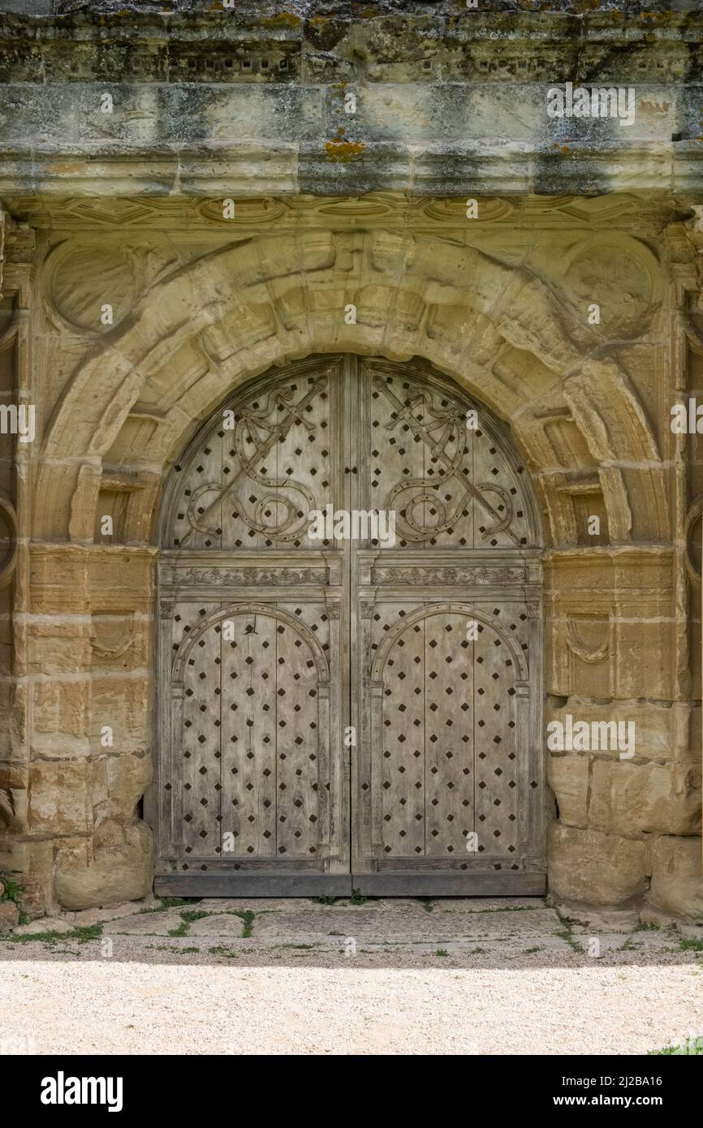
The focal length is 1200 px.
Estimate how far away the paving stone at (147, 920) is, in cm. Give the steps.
Edges: (105, 931), (181, 920)
Actual size ≈ 37.4 cm
Size in pixels = √((181 − 105)² + (931 − 920)²) = 77 px
Distance = focal length × actual size / size in pixels = 1200 × 37.4 / 77 = 582.9 cm
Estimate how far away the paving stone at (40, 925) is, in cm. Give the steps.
Edges: (17, 927), (75, 927)
Actual size ≈ 27.1 cm
Size in pixels = 75 − 17 = 58 px
Distance = focal length × actual size / size in pixels = 1200 × 27.1 / 58 = 560.7 cm
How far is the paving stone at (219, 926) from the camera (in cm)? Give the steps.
Edges: (190, 925), (244, 926)
Actual size ≈ 26.0 cm
Size in pixels = √((244 − 190)² + (926 − 925)²) = 54 px
Distance = focal length × actual size / size in pixels = 1200 × 26.0 / 54 = 577.8 cm
